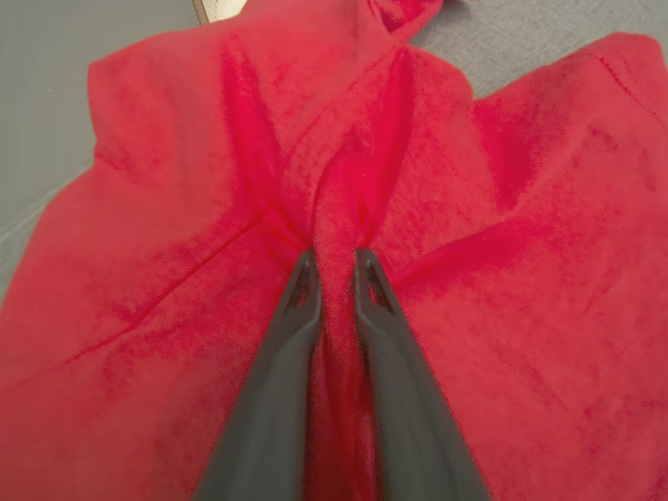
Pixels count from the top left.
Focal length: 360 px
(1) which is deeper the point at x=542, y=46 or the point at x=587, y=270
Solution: the point at x=542, y=46
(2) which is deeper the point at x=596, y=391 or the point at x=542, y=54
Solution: the point at x=542, y=54
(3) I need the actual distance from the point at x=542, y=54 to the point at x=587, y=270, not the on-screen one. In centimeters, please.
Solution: about 10.8 cm
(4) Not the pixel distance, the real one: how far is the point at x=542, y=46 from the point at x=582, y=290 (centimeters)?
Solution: about 12.1 cm
